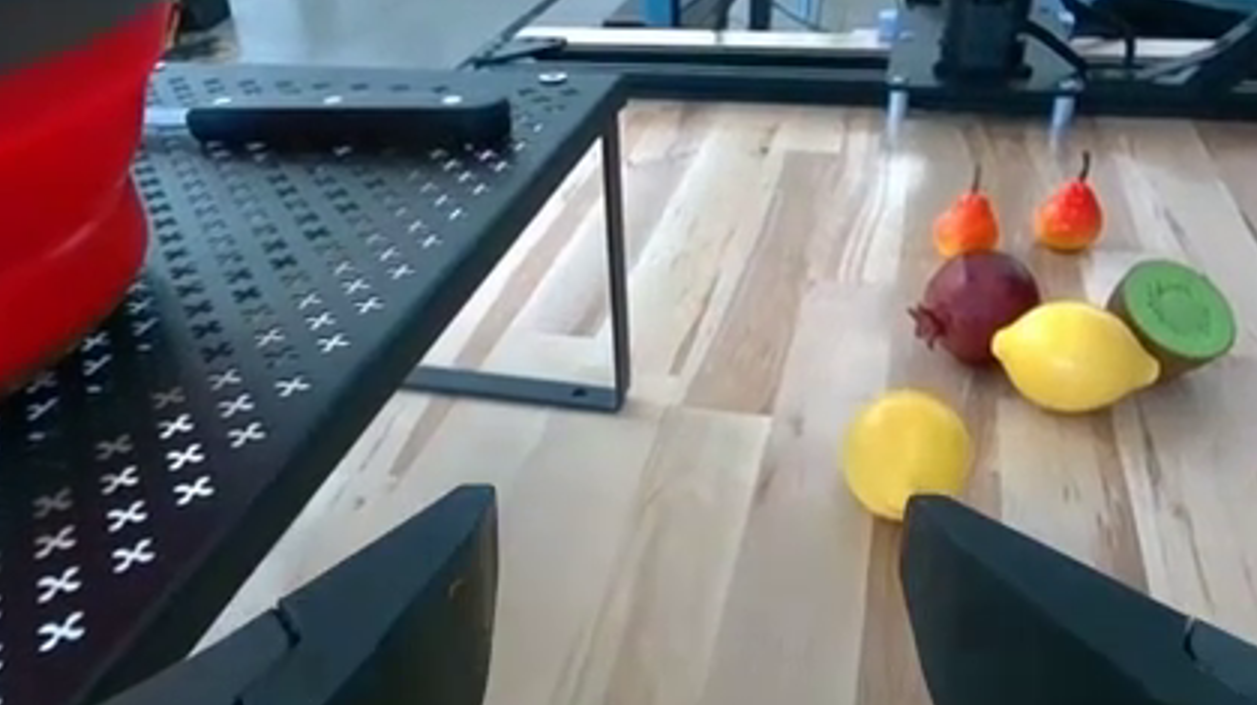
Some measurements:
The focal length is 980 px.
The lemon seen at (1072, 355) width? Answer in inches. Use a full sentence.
A gripper closing on the lemon seen at (1072, 355) needs an opening of about 1.8in.

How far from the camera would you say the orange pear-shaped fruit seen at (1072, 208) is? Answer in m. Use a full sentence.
The orange pear-shaped fruit seen at (1072, 208) sits 0.489m from the camera.

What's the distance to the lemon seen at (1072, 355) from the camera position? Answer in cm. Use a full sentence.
In camera coordinates, the lemon seen at (1072, 355) has a depth of 37.1cm.

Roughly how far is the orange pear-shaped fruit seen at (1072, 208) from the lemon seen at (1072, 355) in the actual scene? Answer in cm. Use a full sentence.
The straight-line distance between the orange pear-shaped fruit seen at (1072, 208) and the lemon seen at (1072, 355) is 15.1cm.

